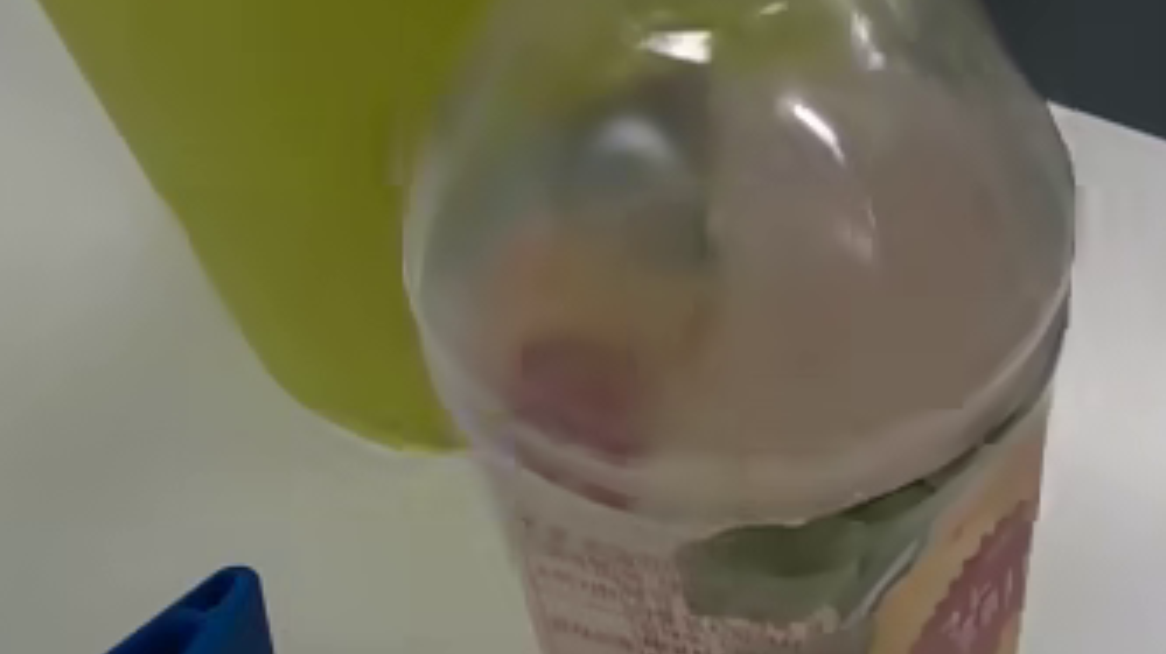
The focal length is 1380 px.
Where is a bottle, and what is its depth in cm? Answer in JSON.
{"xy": [744, 281], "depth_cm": 11.2}
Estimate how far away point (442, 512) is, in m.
0.290
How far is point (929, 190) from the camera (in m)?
0.114
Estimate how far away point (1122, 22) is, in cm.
166.3
